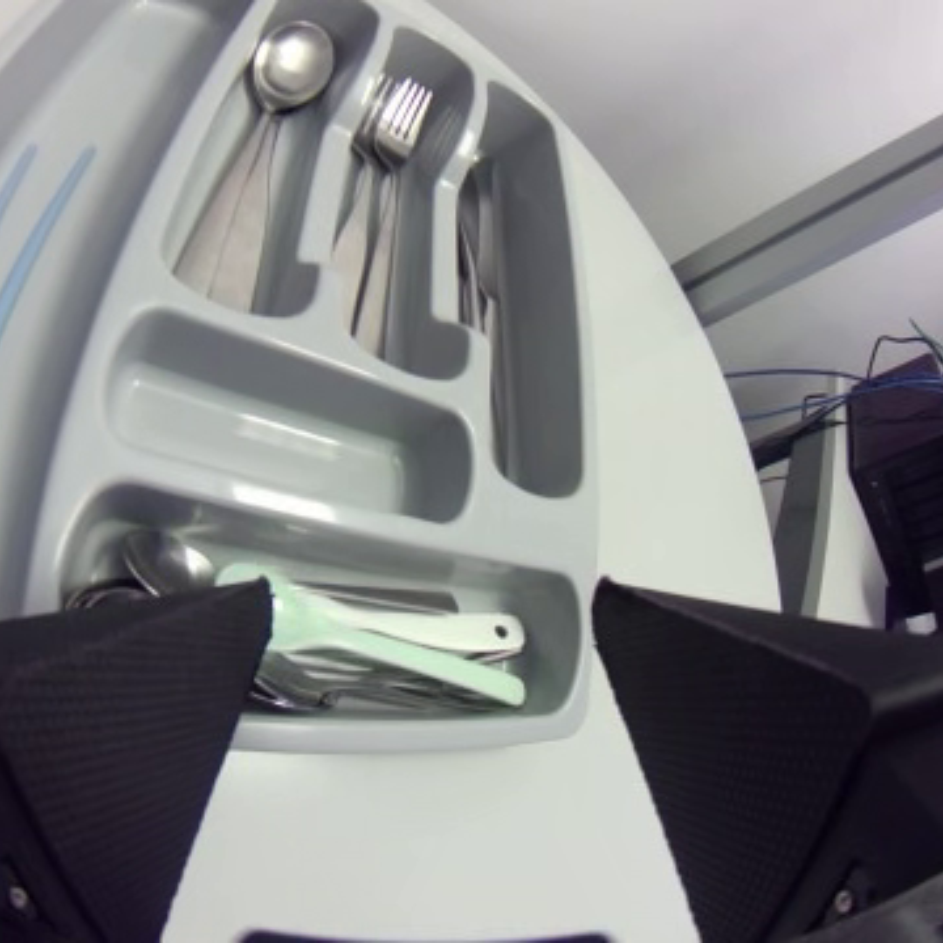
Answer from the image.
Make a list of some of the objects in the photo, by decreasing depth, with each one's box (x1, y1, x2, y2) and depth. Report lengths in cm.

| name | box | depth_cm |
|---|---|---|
| metal fork | [354, 79, 432, 356] | 30.5 |
| metal spoon | [176, 21, 335, 309] | 26.1 |
| metal spoon | [120, 529, 215, 595] | 15.8 |
| metal spoon | [63, 579, 152, 610] | 14.2 |

